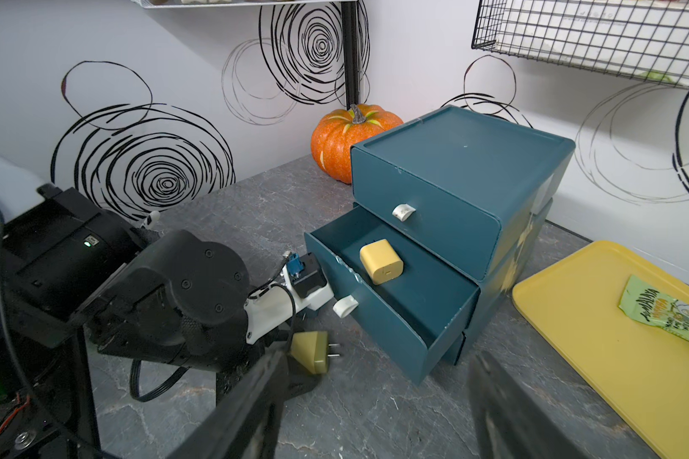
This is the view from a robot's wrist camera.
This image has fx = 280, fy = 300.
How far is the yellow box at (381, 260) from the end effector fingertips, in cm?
24.2 cm in a straight line.
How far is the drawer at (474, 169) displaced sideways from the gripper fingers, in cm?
About 9.9 cm right, I think.
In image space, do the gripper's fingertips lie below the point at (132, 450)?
No.
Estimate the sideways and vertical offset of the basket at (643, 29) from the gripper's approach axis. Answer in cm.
It's 27.9 cm right and 10.8 cm up in the gripper's frame.
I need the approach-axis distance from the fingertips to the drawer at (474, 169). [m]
About 0.218 m along the axis.
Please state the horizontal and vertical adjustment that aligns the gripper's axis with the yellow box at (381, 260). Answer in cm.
You'd move 0.3 cm right and 11.8 cm down.
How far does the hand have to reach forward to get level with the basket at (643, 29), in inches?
11.2 in in the pointing direction.
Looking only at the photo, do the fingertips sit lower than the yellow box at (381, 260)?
Yes.
